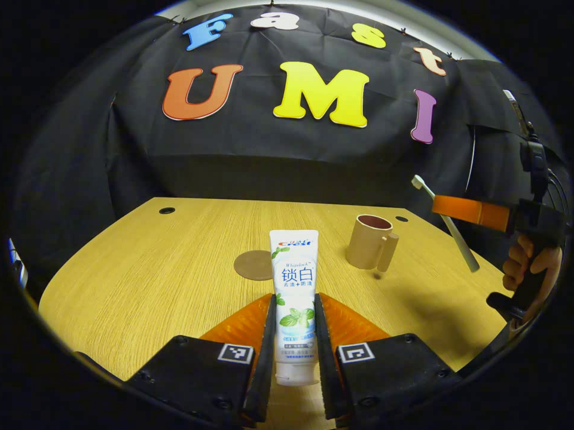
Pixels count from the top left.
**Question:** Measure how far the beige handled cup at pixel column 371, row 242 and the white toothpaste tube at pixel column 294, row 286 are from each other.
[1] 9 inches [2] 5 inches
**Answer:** 1

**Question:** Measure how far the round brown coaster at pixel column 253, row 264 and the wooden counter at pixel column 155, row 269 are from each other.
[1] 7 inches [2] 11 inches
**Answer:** 1

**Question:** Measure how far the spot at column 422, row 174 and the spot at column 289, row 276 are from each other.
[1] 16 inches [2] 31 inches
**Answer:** 2

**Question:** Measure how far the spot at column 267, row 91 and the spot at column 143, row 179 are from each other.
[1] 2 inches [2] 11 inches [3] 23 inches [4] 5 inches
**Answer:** 3

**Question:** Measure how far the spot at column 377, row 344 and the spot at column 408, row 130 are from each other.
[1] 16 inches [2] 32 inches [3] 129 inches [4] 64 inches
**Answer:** 2

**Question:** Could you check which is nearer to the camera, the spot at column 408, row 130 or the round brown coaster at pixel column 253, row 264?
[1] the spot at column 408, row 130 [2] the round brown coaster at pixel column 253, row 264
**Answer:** 2

